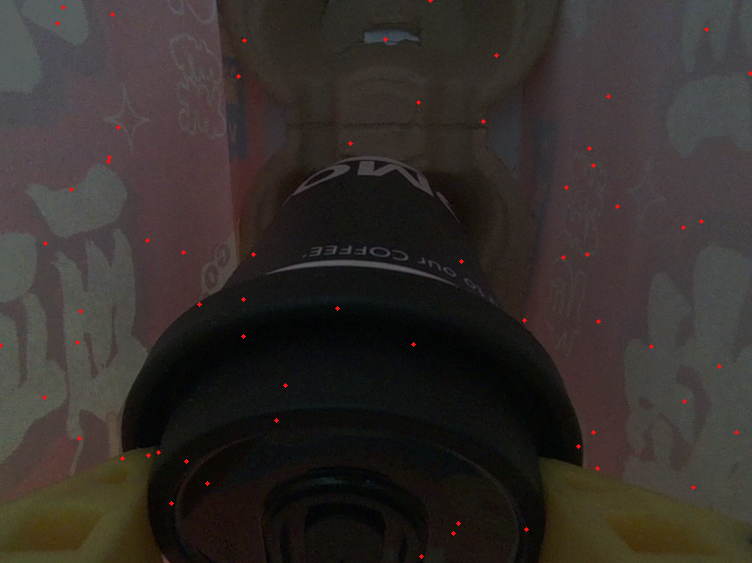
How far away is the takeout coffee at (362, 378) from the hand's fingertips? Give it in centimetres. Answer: The takeout coffee at (362, 378) is located 3.2 cm from the end effector's fingertips.
